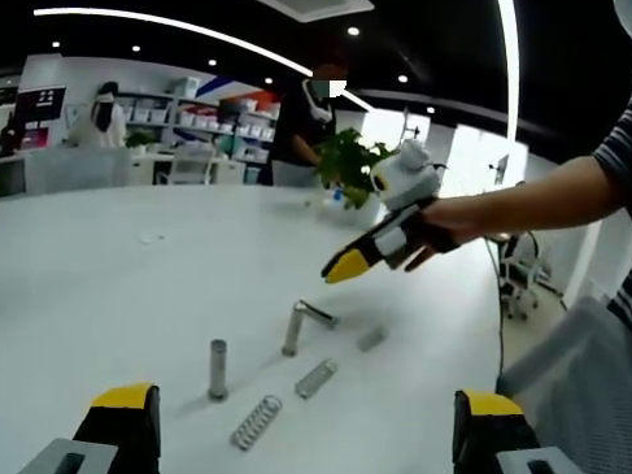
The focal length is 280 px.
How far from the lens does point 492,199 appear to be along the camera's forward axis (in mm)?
288

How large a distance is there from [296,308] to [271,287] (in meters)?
0.154

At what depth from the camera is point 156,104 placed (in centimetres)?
370.0

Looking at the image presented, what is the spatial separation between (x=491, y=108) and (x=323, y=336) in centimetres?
511.4

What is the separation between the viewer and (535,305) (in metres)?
2.816

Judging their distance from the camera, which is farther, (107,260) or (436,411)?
(107,260)

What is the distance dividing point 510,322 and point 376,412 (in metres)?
2.975

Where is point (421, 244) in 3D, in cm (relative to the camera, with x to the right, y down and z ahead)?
(12.9, 0.8, 32.2)

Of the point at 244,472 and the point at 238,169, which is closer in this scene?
the point at 244,472

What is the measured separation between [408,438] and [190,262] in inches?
15.18

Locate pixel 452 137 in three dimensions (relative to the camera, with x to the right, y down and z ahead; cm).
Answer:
(250.3, -190.3, 442.3)

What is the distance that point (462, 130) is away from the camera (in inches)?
164.31

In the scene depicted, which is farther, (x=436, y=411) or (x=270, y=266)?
(x=270, y=266)

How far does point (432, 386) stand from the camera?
0.248 meters

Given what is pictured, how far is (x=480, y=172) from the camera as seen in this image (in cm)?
406.3

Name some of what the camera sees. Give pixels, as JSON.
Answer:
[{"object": "black-and-white striped short sleeve", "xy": [626, 155]}]

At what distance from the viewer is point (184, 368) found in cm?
20.6

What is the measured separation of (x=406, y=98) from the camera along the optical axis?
450.9 centimetres
